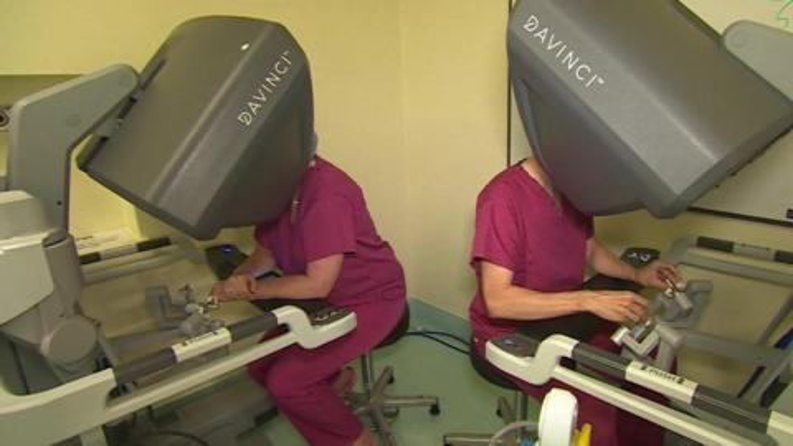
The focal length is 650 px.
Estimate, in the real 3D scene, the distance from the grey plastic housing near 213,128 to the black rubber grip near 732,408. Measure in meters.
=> From the grey plastic housing near 213,128 to the black rubber grip near 732,408 it is 1.36m.
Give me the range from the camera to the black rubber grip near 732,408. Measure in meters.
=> In camera coordinates, the black rubber grip near 732,408 has a depth of 1.37m.
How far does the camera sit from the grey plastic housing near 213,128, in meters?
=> In this image, the depth of the grey plastic housing near 213,128 is roughly 1.63m.
